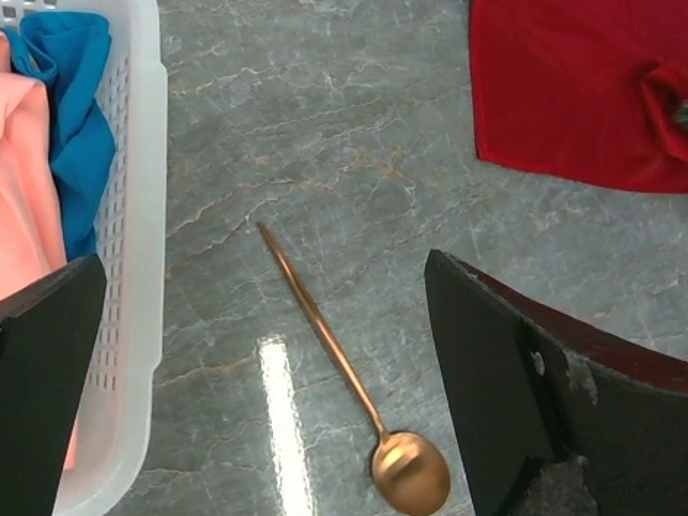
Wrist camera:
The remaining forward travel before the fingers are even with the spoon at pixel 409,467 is 1.6 centimeters.
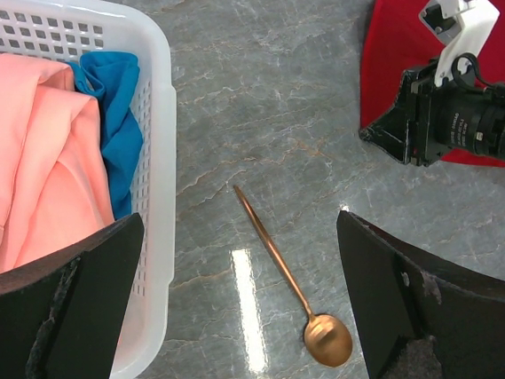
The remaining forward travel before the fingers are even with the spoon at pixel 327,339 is 1.6 centimeters.
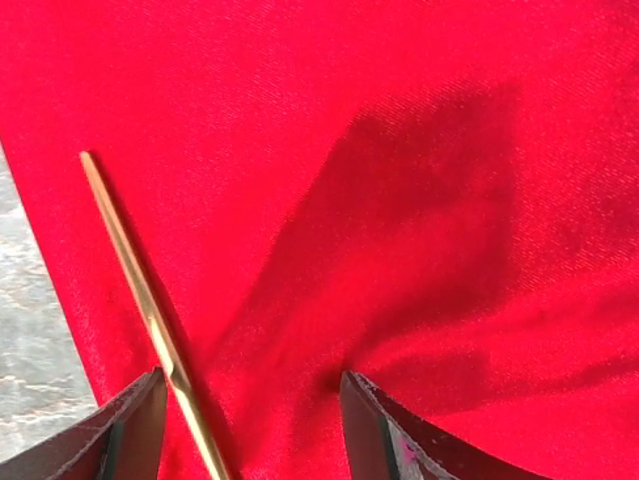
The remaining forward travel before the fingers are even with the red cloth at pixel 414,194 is 3.1 centimeters.
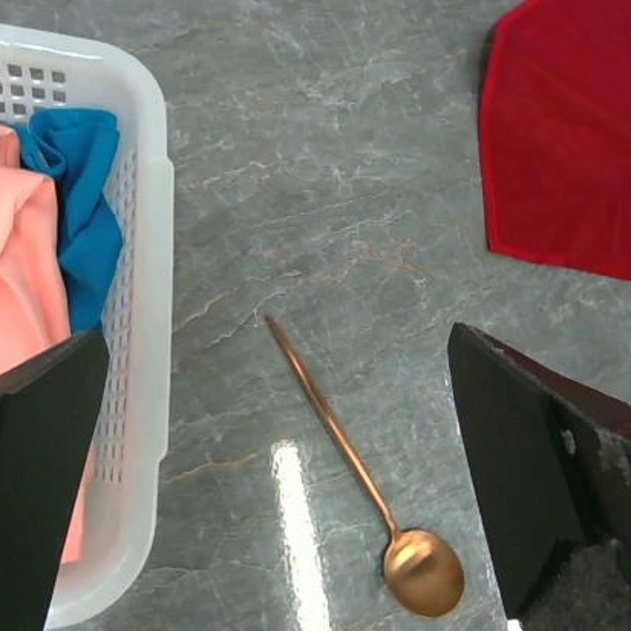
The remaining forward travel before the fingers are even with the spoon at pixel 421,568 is 0.9 centimeters.
